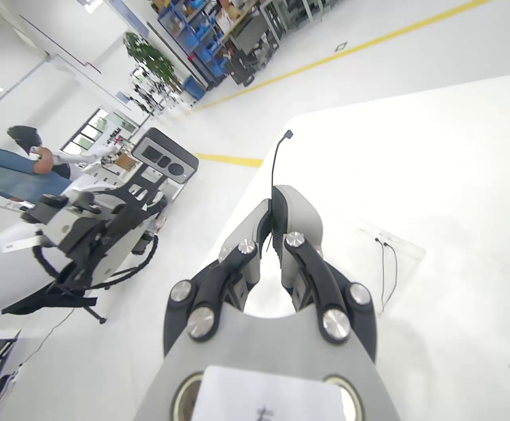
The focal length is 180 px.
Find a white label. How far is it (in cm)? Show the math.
Location: (231, 394)
Opposite edges: (199, 393), (340, 393)
Span in pixels = 340 - 199 = 141 px
Real span: about 3.4 cm
Distance from the camera = focal length * real span / span in pixels = 180 * 3.4 / 141 = 4.3 cm
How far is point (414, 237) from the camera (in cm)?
23.8
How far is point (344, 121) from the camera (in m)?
0.428
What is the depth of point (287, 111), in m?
1.995
